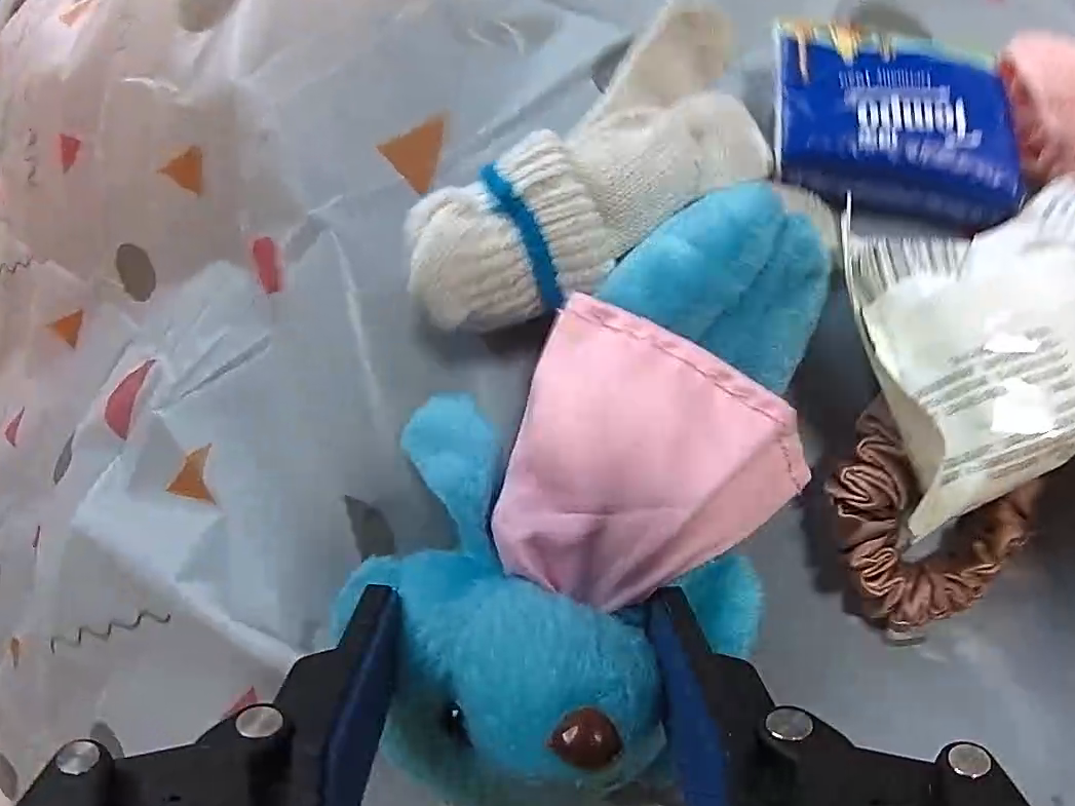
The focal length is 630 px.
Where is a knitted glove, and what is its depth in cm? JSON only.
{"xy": [500, 246], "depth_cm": 13.6}
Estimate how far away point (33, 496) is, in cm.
27.4
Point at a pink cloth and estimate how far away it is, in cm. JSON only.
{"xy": [648, 455], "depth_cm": 12.0}
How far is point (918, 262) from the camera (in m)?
0.121
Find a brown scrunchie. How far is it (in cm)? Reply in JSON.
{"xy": [876, 488], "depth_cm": 13.1}
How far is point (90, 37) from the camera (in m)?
0.207
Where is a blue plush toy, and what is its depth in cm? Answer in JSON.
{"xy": [516, 674], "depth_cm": 10.4}
